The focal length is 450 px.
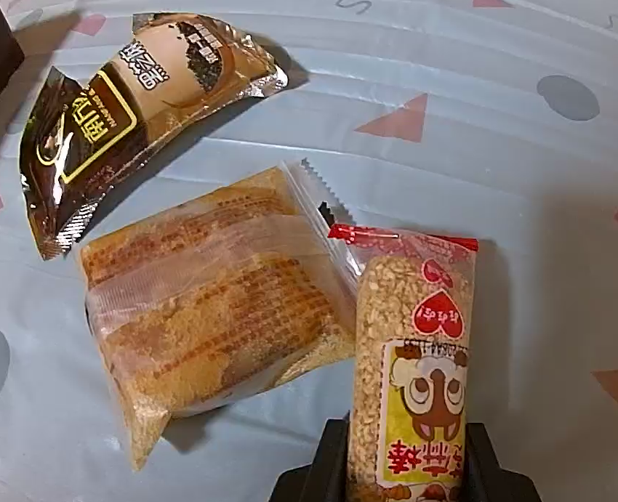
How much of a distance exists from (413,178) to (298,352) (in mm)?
76

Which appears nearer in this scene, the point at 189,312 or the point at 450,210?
the point at 189,312

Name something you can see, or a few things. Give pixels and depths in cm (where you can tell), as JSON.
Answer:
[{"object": "clear-wrapped cake", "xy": [214, 298]}, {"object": "red-ended wrapper", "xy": [410, 421], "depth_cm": 9.3}, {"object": "brown packet", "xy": [142, 117], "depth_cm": 16.4}]

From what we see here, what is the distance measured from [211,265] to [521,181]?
11.2 cm

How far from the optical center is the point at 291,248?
0.439 feet

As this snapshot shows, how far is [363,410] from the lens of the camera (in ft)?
0.322

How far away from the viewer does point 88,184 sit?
0.161 m

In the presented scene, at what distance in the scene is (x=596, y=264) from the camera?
0.132 metres

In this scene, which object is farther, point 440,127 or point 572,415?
point 440,127

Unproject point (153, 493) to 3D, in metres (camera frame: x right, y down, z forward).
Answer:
(-0.050, 0.069, 0.115)

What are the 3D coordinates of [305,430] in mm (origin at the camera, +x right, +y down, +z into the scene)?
(-2, 50, 119)

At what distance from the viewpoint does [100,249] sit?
0.428 feet

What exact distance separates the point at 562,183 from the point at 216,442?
15.0 centimetres

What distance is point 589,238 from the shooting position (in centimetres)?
13.7

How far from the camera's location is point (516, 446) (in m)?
0.109

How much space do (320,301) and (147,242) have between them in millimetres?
56

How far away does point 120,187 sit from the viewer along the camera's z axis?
0.560 feet

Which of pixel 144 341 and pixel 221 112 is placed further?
pixel 221 112
